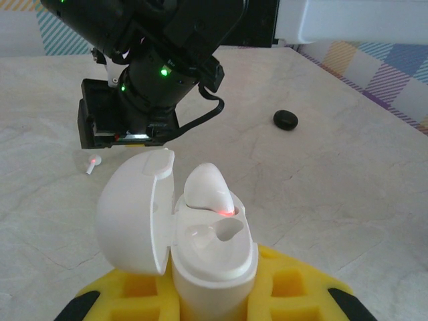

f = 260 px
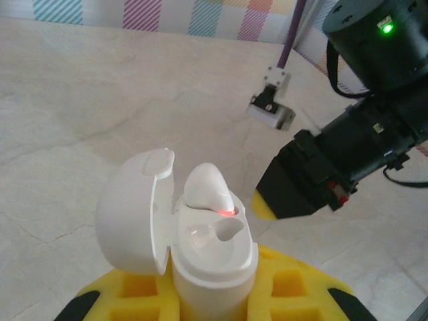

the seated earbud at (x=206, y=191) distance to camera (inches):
3
